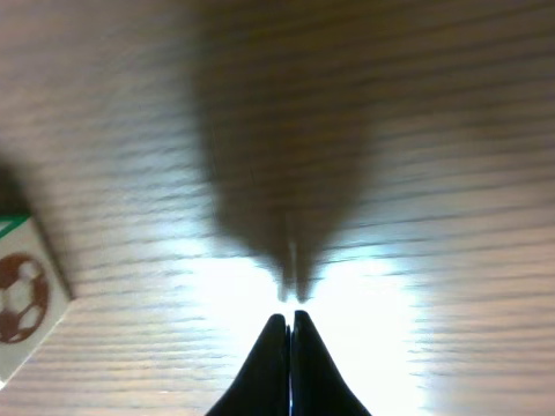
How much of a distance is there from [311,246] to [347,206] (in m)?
0.014

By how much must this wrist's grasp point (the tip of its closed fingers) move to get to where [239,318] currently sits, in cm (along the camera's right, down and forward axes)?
(-1.2, -0.3, 1.4)

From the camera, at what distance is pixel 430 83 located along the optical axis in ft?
0.249

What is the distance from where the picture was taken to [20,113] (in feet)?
0.284

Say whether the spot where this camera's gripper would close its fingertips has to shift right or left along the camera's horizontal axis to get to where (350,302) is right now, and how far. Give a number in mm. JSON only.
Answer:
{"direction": "right", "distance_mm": 19}

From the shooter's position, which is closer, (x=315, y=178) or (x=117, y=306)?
(x=315, y=178)

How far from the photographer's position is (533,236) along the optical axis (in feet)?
0.292

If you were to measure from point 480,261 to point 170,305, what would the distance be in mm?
85

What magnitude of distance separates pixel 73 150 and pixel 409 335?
0.101 meters

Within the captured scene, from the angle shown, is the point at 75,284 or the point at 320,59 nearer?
the point at 320,59

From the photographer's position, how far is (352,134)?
82 millimetres

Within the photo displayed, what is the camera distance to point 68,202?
0.316ft

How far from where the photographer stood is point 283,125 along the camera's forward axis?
0.082m

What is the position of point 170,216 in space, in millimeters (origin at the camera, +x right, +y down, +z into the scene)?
(-27, 2, 95)

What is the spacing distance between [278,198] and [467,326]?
0.212ft

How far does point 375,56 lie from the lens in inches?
2.94

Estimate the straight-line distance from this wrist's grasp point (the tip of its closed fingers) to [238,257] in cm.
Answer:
2.5

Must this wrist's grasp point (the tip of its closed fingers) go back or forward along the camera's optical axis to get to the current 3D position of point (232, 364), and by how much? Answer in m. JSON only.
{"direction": "forward", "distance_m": 0.023}

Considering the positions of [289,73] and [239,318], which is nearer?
[289,73]

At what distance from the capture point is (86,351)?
0.121 m

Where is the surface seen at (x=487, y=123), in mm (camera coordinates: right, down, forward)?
(45, -18, 78)

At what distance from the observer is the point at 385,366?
0.369 ft

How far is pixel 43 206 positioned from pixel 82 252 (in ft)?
0.051

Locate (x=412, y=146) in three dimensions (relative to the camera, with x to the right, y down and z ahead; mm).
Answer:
(30, -14, 82)

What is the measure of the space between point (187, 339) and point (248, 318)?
0.070 feet
